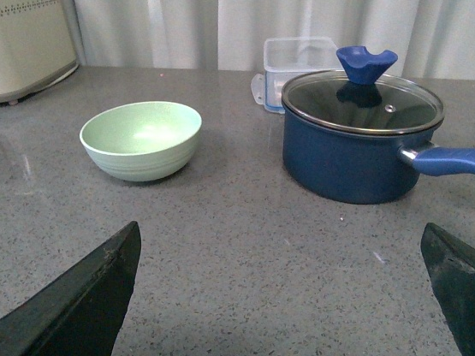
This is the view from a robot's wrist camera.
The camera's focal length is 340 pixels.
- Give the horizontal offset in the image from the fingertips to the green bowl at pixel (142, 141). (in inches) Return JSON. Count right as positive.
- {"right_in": -5.7}
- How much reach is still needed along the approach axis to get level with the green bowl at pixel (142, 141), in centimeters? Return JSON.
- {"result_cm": 31.5}
